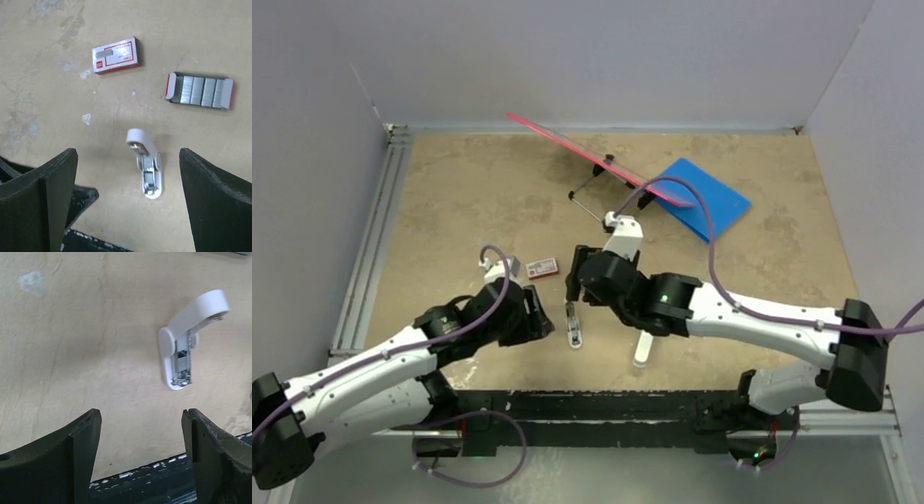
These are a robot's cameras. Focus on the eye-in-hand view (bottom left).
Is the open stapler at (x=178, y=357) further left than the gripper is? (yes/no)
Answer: no
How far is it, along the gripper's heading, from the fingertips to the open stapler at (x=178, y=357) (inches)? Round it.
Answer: 3 inches
